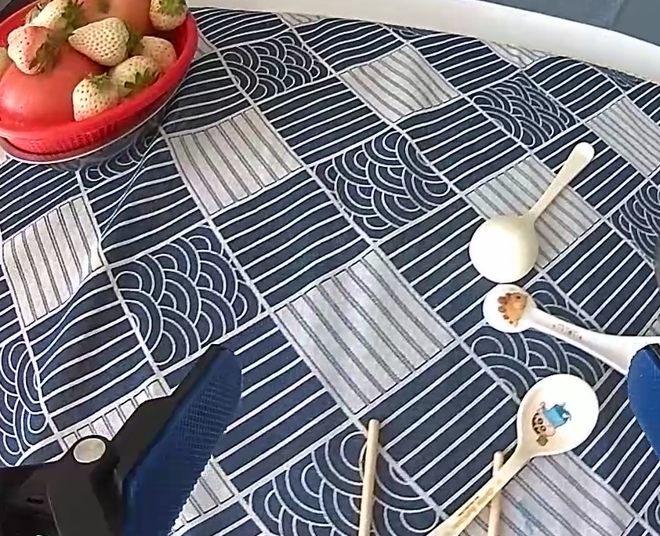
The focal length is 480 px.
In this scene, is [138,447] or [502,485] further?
[502,485]

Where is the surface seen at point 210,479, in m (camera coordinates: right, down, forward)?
(-0.065, 0.107, 0.226)

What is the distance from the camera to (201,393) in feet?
0.323

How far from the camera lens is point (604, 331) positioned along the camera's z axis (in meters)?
0.262

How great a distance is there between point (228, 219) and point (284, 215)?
0.036 meters

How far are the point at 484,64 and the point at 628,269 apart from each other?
0.224 metres

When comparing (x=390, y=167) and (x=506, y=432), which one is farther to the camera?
(x=390, y=167)

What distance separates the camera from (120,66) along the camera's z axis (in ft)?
0.889

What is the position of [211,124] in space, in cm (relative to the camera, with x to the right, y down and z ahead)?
(-9.2, -10.4, 34.3)

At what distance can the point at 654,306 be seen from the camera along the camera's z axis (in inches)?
10.61

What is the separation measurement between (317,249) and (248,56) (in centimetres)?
19.9

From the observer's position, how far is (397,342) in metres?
0.263

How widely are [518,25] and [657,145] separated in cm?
19.8

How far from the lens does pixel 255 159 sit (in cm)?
32.5

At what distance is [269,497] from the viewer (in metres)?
0.222

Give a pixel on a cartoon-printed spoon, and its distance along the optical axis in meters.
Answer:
(497, 487), 0.211 meters

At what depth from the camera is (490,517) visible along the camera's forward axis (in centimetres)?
21.2

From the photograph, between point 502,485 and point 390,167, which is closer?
point 502,485

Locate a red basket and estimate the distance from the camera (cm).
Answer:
(72,131), 24.8 cm
